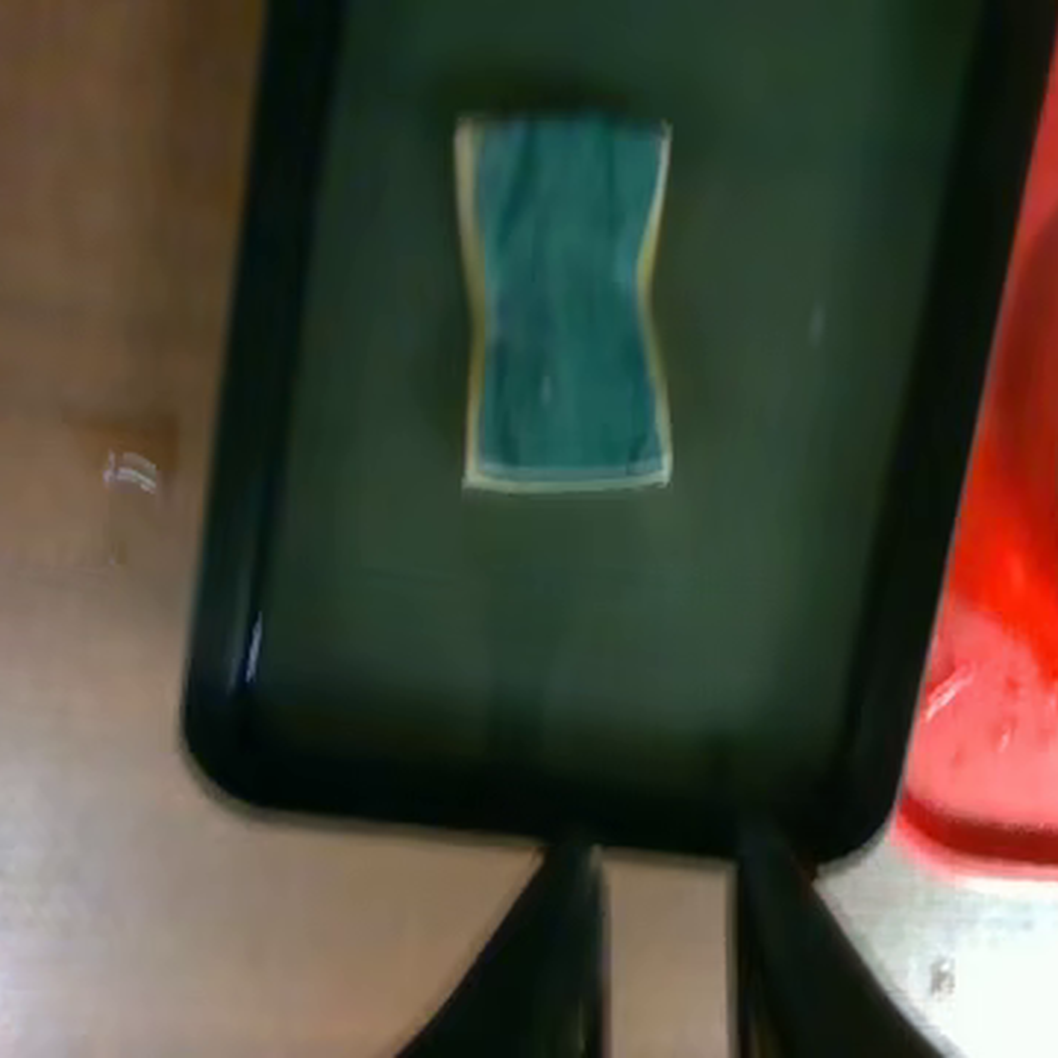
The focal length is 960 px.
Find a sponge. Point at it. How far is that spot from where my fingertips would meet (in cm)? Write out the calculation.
Where the fingertips would meet: pixel (664, 868), depth: about 9.5 cm
Sponge: pixel (559, 171), depth: about 23.7 cm
Forward = object depth - fingertip depth = 23.7 - 9.5 = 14.2 cm
Right of the fingertips: about -2.7 cm
Down from the fingertips: about -12.3 cm
Total distance = sqrt(forward^2 + right^2 + down^2) = sqrt(14.2^2 + (-2.7)^2 + (-12.3)^2) = 19.0 cm
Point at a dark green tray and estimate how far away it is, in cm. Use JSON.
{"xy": [603, 665], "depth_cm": 28.3}
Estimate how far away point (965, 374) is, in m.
0.258
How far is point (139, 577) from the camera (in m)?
0.267
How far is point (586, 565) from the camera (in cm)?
27.8
